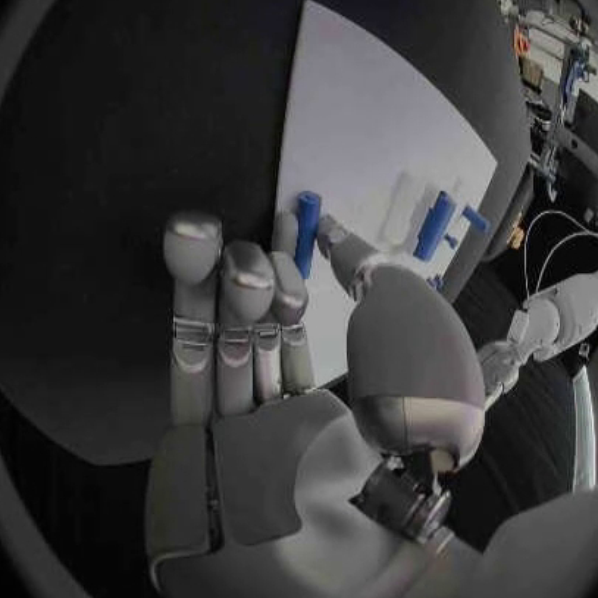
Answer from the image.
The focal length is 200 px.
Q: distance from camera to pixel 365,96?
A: 92 mm
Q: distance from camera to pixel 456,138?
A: 137 mm
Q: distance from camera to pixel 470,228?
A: 300 mm
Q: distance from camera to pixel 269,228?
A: 128 mm
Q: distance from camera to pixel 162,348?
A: 146 mm
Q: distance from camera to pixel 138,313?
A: 117 mm
